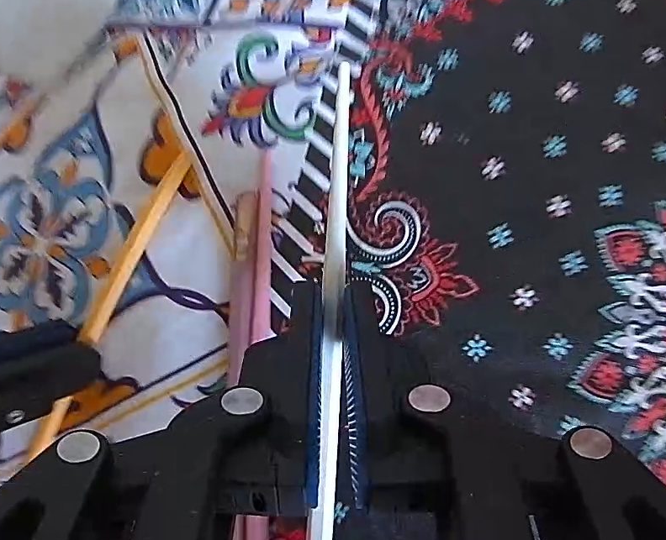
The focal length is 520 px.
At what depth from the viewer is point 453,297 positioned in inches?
5.58

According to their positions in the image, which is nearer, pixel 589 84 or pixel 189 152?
pixel 589 84

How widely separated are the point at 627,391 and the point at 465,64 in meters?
0.113

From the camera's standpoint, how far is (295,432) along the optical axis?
0.078 metres

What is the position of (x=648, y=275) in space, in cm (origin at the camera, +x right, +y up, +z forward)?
(8.9, -0.5, 12.8)

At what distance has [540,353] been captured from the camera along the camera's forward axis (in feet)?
0.436

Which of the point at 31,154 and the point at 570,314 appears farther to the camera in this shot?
the point at 31,154

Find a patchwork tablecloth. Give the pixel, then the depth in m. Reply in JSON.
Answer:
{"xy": [591, 122], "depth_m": 0.140}

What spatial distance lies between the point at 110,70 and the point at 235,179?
0.284 feet

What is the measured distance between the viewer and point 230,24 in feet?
0.596

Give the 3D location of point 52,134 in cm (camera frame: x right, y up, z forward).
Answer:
(-12.1, 5.4, 19.5)

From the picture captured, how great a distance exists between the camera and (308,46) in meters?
0.171

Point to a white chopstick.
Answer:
[338, 163]

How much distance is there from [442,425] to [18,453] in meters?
0.172

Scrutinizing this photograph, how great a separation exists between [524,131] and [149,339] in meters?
0.135

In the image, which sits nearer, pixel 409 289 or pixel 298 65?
pixel 409 289

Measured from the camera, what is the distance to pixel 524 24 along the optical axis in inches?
5.99

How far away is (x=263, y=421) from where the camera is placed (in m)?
0.079

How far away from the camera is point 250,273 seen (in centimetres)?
15.6
